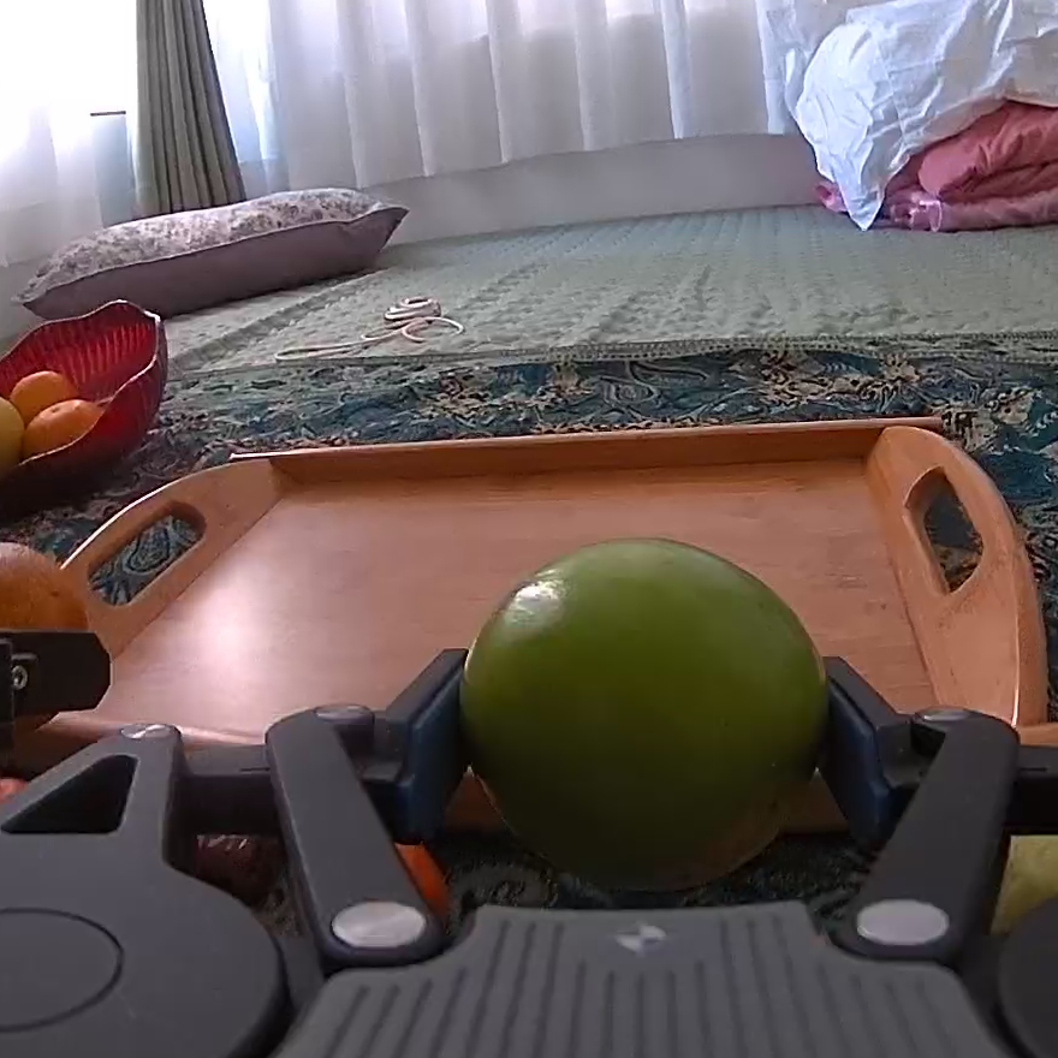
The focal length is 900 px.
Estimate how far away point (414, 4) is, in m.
1.645
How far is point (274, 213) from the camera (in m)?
1.397
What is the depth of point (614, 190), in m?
1.767
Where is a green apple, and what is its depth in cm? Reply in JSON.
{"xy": [642, 708], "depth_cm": 10.9}
